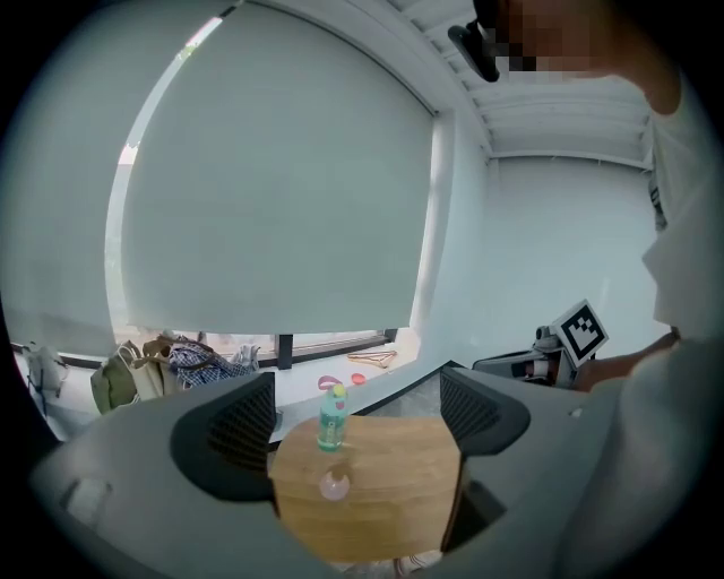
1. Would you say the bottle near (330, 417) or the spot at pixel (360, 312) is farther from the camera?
I'd go with the spot at pixel (360, 312).
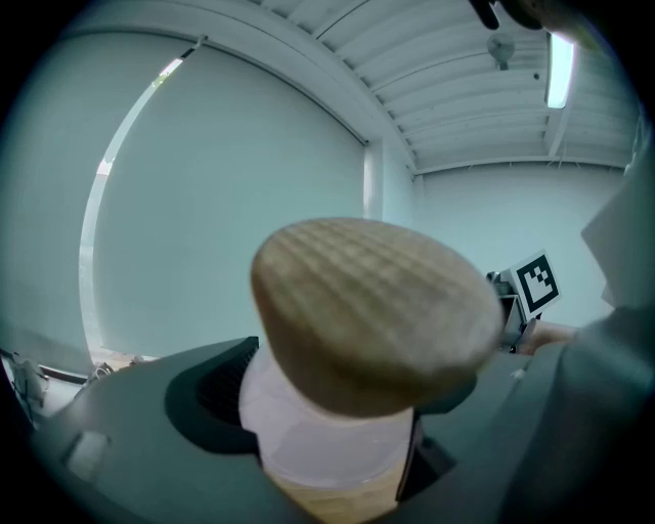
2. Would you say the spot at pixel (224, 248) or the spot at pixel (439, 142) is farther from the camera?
I'd go with the spot at pixel (439, 142).
